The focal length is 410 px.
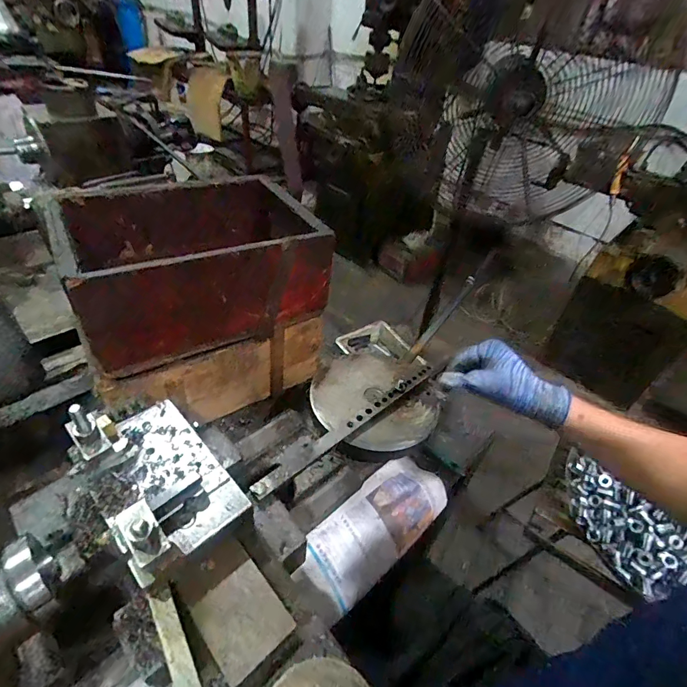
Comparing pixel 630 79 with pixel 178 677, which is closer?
pixel 178 677

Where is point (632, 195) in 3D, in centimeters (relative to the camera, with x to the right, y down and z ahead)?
(111.9, -57.3, 157.2)

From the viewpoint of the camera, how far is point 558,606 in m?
1.08

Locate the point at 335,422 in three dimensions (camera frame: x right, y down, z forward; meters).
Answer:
(-0.011, 0.109, 0.563)

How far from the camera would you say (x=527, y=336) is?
202.4 cm

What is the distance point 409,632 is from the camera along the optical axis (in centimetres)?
55.7

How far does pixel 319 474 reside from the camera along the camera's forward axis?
545 millimetres

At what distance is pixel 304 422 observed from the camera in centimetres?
59.5

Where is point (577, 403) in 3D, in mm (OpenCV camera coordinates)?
(252, 64, 437)

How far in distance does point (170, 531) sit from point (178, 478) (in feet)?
0.18

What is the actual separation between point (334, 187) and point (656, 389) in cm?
191.6

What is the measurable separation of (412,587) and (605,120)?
140.9 centimetres

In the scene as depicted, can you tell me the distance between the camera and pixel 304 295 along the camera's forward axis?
65.2 cm

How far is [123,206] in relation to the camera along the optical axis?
645 millimetres

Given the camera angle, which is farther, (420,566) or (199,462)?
(420,566)

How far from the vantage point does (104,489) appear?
400 mm

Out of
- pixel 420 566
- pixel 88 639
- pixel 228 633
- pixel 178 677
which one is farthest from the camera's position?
pixel 420 566

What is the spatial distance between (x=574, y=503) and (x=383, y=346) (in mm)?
460

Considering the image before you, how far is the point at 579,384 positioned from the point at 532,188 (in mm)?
1014

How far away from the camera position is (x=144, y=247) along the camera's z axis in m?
0.70

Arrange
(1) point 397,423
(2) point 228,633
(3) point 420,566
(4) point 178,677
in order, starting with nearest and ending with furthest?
(4) point 178,677 < (2) point 228,633 < (1) point 397,423 < (3) point 420,566

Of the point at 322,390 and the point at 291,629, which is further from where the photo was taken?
the point at 322,390

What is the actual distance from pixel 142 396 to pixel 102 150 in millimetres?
782
